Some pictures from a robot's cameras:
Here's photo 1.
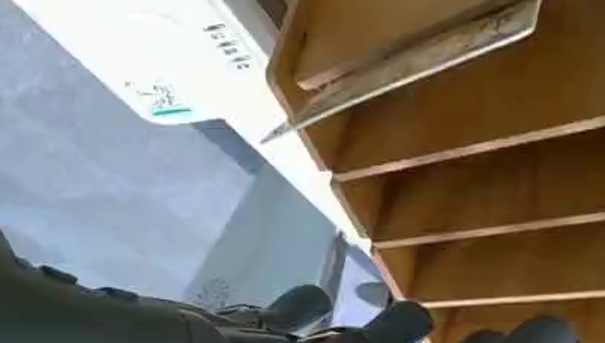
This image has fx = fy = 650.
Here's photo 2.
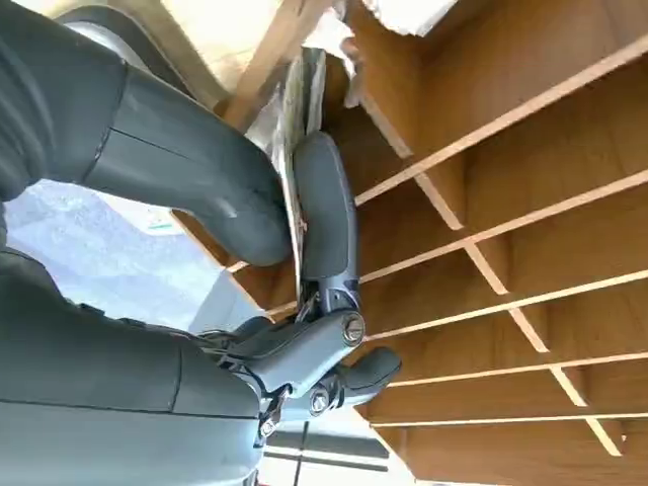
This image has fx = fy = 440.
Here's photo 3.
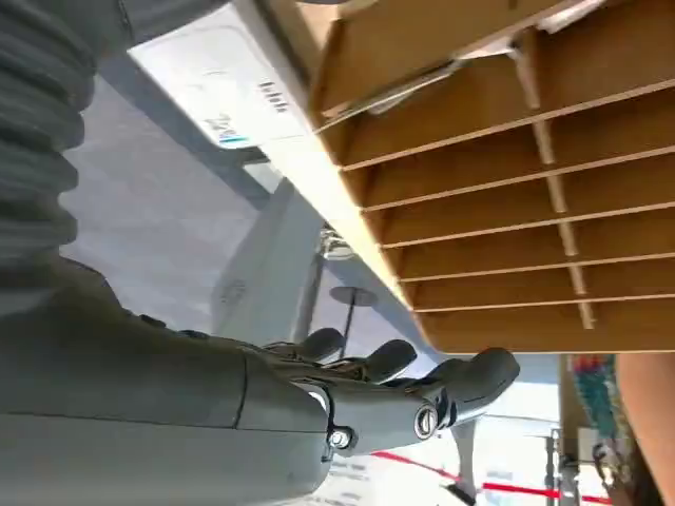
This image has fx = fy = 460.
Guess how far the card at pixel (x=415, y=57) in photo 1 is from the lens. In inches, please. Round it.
Approximately 5 inches

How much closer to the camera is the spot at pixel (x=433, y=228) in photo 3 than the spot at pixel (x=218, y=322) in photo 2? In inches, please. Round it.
43 inches

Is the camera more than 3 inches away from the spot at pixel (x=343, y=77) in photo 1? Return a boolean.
True

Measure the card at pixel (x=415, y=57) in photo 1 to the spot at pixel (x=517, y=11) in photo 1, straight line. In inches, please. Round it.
Approximately 1 inch

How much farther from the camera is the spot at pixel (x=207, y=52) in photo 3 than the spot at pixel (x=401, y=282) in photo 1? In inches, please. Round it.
2 inches

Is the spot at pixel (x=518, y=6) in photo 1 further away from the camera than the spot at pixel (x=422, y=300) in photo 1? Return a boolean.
False

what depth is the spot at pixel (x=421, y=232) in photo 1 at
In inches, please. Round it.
Approximately 7 inches

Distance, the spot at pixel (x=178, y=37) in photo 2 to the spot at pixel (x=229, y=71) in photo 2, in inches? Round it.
Approximately 1 inch

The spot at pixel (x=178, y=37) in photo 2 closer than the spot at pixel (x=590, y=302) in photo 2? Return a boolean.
False

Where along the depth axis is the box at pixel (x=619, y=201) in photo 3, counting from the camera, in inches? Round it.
Approximately 7 inches

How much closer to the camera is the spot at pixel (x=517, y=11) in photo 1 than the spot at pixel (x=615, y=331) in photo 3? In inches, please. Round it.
4 inches

